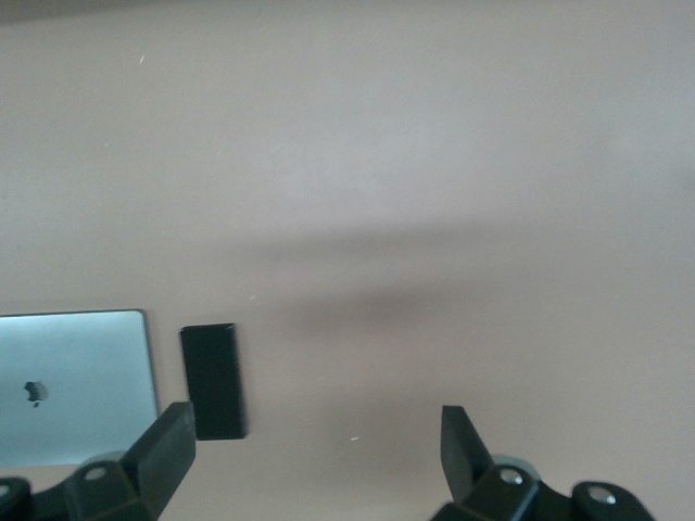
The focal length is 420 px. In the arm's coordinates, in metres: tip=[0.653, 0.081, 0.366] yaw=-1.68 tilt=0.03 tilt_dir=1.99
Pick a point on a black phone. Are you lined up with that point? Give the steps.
Black phone: pixel (211, 355)
Going straight down, the gripper lands at: (346, 271)
Offset right in the image ≈ -0.175 m
Offset up in the image ≈ -0.108 m
Image right, in the arm's axes = (cos(yaw), sin(yaw)) = (cos(-1.68), sin(-1.68)) = (-0.109, -0.994)
Image up, in the arm's axes = (-sin(yaw), cos(yaw)) = (0.994, -0.109)
Move = offset right · image right + offset up · image up = -0.175 · (-0.109, -0.994) + (-0.108) · (0.994, -0.109) = (-0.088, 0.186) m
Goal = tip + move = (0.653, 0.081) + (-0.088, 0.186) = (0.565, 0.267) m
Distance to move = √((-0.088)² + 0.186²) = 0.206 m
Lined up (within 0.02 m)? 0.206 ≥ 0.02, so no
